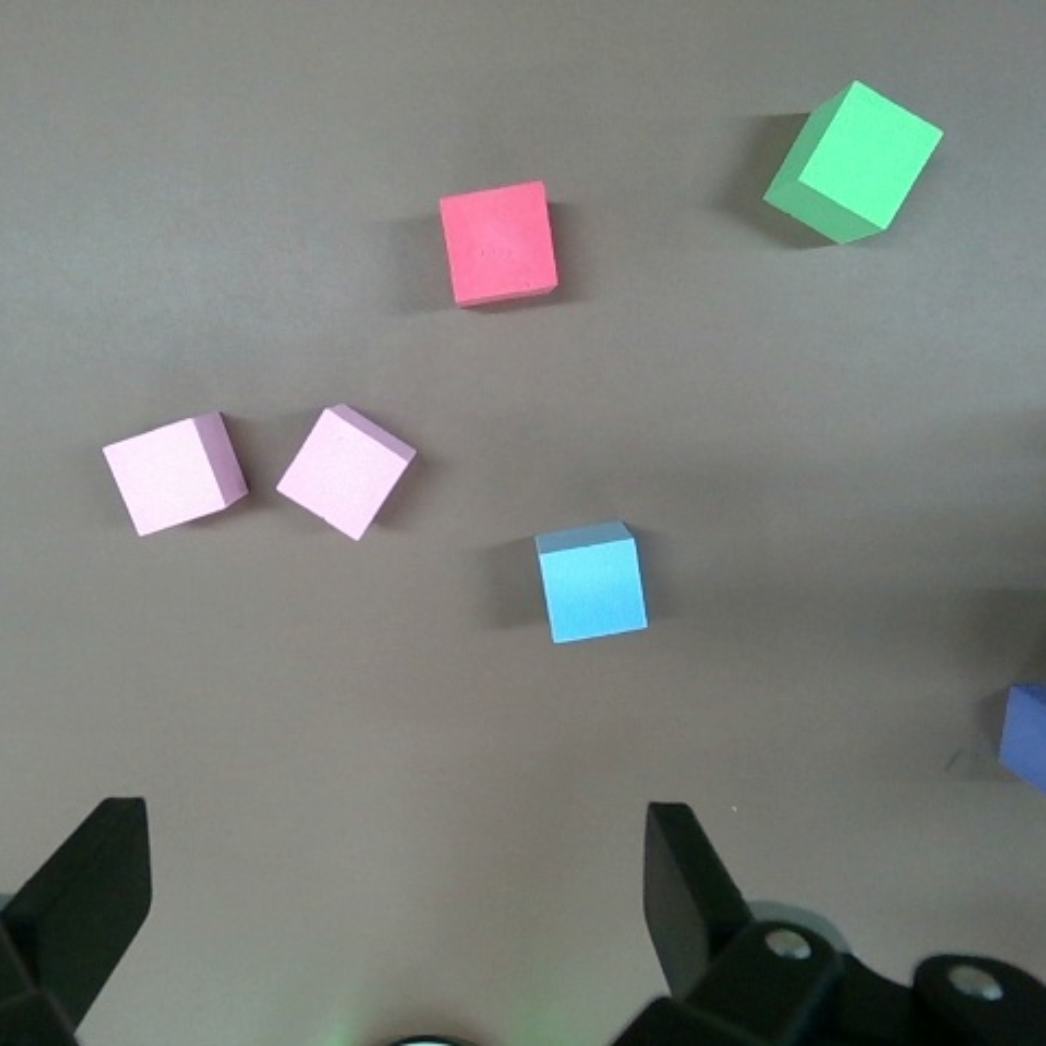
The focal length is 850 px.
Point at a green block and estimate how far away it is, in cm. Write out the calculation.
Pixel: (861, 151)
Opposite edges: (801, 134), (906, 196)
Size in pixels = sqrt((906 - 801)**2 + (196 - 134)**2) = 122 px
Physical size ~ 7.2 cm
Distance from the camera = focal length * physical size / size in pixels = 850 * 7.2 / 122 = 50.2 cm
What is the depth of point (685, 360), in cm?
56.3
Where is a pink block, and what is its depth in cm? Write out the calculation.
Pixel: (497, 234)
Opposite edges: (491, 190), (508, 298)
Size in pixels = sqrt((508 - 491)**2 + (298 - 190)**2) = 109 px
Physical size ~ 6.2 cm
Distance from the camera = focal length * physical size / size in pixels = 850 * 6.2 / 109 = 48.3 cm
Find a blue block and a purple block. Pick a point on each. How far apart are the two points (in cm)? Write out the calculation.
Blue block: at (589, 567), depth ~ 52.9 cm
Purple block: at (177, 473), depth ~ 52.3 cm
Difference in the image plane ~ 26.3 cm
Depth difference = 52.9 - 52.3 = 0.6 cm
Total distance = sqrt(difference in the image plane**2 + depth difference**2) = sqrt(26.3**2 + 0.6**2) = 26.3 cm
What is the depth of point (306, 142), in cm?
54.2
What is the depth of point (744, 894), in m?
0.641
